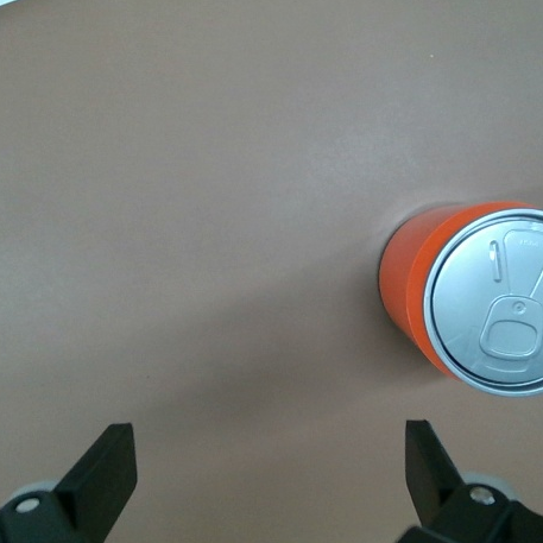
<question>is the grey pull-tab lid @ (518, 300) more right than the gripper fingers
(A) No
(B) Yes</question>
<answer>(B) Yes</answer>
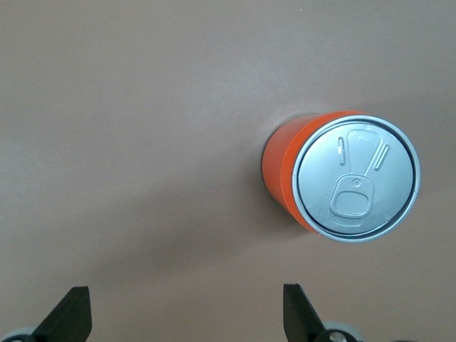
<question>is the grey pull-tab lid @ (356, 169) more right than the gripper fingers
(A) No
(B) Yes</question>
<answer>(B) Yes</answer>
